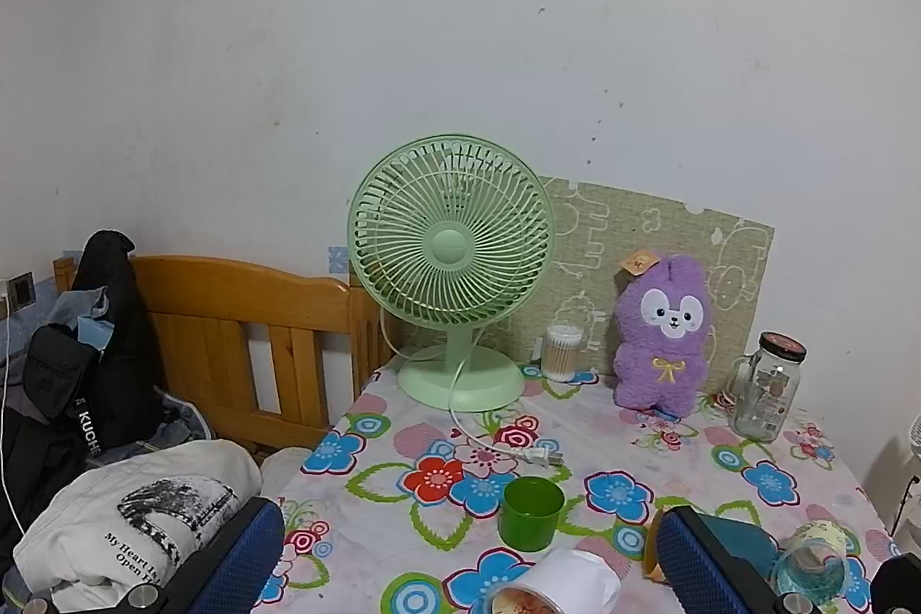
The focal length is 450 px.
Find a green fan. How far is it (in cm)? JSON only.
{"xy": [448, 234], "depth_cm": 42.6}
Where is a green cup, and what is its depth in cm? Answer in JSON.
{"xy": [534, 501], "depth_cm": 38.3}
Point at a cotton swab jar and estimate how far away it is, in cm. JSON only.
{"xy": [562, 340], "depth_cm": 63.4}
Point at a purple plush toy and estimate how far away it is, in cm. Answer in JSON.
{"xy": [663, 310], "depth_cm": 55.9}
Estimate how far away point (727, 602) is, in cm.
7.0
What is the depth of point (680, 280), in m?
0.569
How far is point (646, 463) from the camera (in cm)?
48.7
